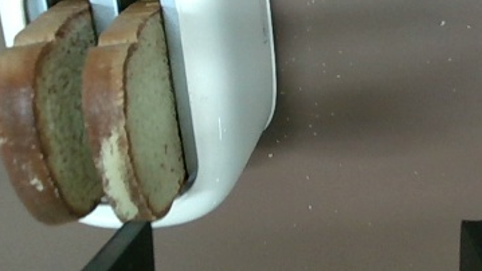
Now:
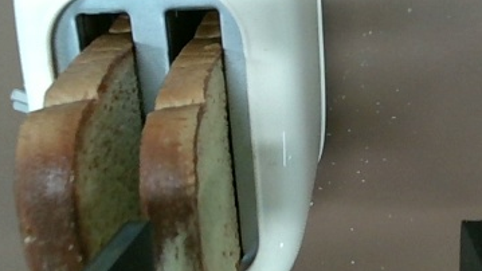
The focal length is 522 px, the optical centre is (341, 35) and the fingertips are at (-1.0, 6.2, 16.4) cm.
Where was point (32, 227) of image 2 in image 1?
[4, 131]
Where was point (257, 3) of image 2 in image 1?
out of view
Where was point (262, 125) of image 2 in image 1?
[195, 68]
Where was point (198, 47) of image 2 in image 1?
[140, 5]
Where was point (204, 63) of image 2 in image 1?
[141, 15]
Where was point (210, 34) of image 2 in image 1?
out of view
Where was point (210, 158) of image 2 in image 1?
[145, 86]
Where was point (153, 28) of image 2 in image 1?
out of view
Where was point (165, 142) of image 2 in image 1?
[101, 67]
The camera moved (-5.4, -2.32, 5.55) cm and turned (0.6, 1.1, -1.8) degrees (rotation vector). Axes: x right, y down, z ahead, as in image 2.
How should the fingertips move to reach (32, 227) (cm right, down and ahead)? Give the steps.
Match in image 1: (4, 131)
Lens distortion: small
Without the rotation = (4, 131) rotated by (-0.6, -1.1, 1.8) degrees = (-14, 127)
Parallax in y = 127 - 227 = -100 px
Pixels from centre = 127 - 35 = 92 px
Depth = (focal length · move down - pixels from centre · move ahead) / parallax = (522 · (-2.32) - 92 · 5.55) / (-100) = (-1211.04 - 510.6) / (-100) = -1721.64 / (-100) = 17.2 cm
Right of the camera = (x - centre x) · depth / focal length = (32 - 341) · 17.2 / 522 = -10.2 cm
Down from the camera = (y - centre y) · depth / focal length = (227 - 35) · 17.2 / 522 = 6.3 cm
From the fingertips = (right, down, depth) - fingertips = (-10.2, 6.3, 17.2) - (-1.0, 6.2, 16.4) = (-9.2, 0.1, 0.8) cm
Between the fingers? no
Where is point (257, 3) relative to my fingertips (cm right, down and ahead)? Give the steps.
Match in image 1: out of view, so can't triangulate
Estimated depth ≈ 22.9 cm
Right of the camera = (x - centre x) · depth / focal length = (257 - 341) · 22.9 / 522 = -3.7 cm
Down from the camera = (y - centre y) · depth / focal length = (3 - 35) · 22.9 / 522 = -1.4 cm
From the fingertips = (right, down, depth) - fingertips = (-3.7, -1.4, 22.9) - (-1.0, 6.2, 16.4) = (-2.7, -7.6, 6.5) cm
Between the fingers? no
